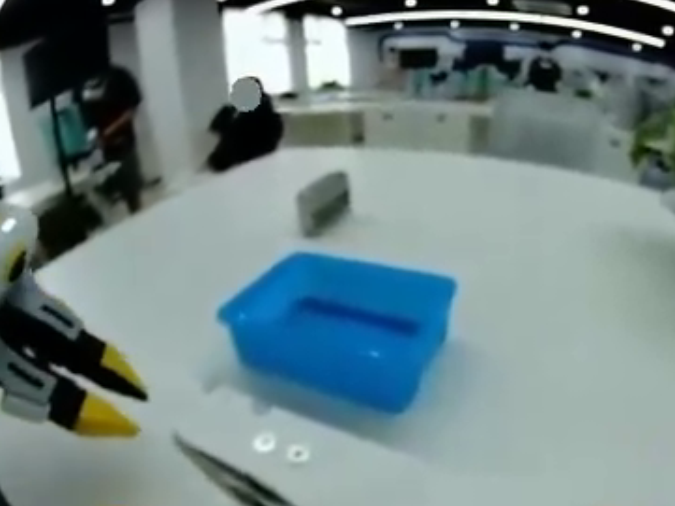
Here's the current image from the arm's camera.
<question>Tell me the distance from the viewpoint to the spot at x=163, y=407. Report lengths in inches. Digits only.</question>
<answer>11.5</answer>
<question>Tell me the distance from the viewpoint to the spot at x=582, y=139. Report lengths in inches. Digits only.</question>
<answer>52.3</answer>
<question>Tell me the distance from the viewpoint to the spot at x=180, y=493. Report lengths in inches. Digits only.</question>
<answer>8.5</answer>
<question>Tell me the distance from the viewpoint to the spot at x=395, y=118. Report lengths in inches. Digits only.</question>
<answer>104.6</answer>
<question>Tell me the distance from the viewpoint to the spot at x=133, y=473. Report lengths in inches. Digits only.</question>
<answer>9.1</answer>
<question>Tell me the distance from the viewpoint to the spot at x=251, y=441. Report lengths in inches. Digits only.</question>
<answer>10.1</answer>
